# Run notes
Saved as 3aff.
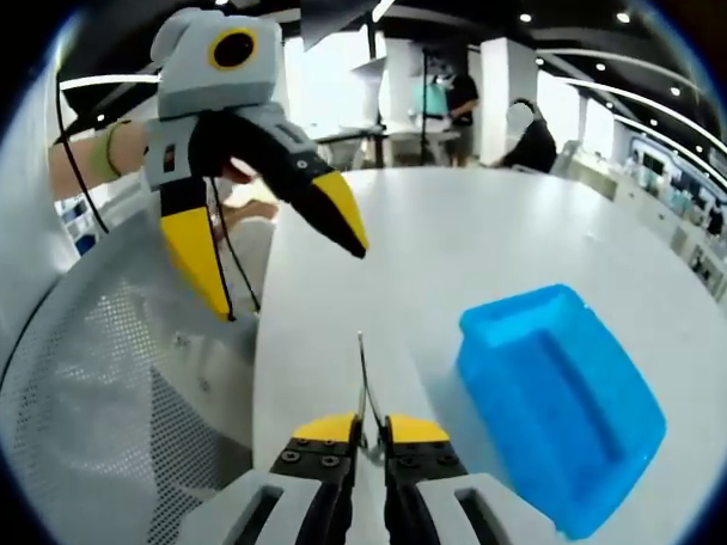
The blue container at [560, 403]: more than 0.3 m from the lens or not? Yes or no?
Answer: no
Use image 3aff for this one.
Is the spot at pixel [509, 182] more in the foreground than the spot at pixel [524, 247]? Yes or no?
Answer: no
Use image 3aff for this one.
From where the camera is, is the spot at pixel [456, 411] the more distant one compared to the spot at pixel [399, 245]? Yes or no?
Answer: no
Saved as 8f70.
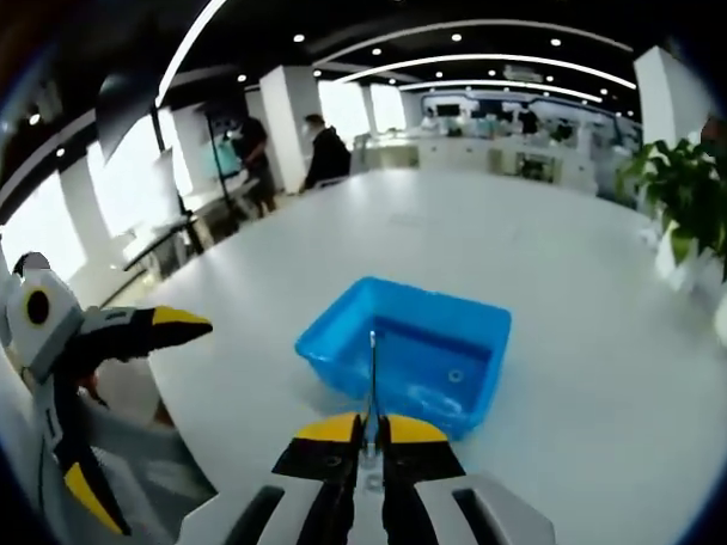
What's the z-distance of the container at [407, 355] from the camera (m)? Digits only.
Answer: 0.249
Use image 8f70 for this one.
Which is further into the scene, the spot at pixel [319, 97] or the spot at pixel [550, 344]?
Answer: spot at pixel [319, 97]
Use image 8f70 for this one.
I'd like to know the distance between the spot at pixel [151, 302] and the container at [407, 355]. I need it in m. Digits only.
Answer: 0.616
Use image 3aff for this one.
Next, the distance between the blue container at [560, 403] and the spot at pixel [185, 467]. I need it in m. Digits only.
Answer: 0.286
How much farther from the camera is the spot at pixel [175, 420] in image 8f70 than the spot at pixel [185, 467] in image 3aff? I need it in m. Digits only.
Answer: 0.101
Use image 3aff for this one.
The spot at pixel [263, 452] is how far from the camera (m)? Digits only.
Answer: 0.133
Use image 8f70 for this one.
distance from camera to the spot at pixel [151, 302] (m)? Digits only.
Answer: 0.467
